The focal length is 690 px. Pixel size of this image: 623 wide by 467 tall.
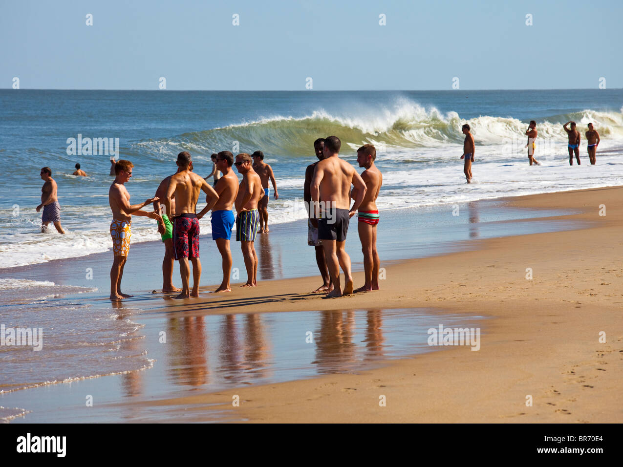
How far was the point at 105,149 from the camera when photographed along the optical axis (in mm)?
37097

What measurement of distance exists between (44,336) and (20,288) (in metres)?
2.64

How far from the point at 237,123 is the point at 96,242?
2180 inches

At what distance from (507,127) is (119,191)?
139 ft

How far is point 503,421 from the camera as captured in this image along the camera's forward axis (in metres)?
3.43

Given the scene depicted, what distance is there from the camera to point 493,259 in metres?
8.48

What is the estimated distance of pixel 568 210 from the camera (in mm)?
13442

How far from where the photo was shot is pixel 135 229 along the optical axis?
13187 mm

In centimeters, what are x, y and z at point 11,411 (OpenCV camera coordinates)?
(-178, 105, 406)

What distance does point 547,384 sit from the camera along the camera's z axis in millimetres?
3888

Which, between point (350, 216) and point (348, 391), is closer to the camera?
point (348, 391)

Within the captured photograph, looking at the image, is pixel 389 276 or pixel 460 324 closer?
pixel 460 324

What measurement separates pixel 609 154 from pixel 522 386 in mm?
28756

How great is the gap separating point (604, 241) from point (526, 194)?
27.5 feet

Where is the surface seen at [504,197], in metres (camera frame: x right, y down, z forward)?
(4.64, -0.87, 16.56)

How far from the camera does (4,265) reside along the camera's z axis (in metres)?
10.1

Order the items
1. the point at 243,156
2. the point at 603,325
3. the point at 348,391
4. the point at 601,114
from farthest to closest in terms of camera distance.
1. the point at 601,114
2. the point at 243,156
3. the point at 603,325
4. the point at 348,391

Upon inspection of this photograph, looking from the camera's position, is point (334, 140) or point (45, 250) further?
point (45, 250)

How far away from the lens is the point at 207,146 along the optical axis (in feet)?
122

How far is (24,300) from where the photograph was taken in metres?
7.66

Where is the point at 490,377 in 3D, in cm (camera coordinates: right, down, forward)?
(106, 86, 408)

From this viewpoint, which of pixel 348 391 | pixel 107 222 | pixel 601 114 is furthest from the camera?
pixel 601 114
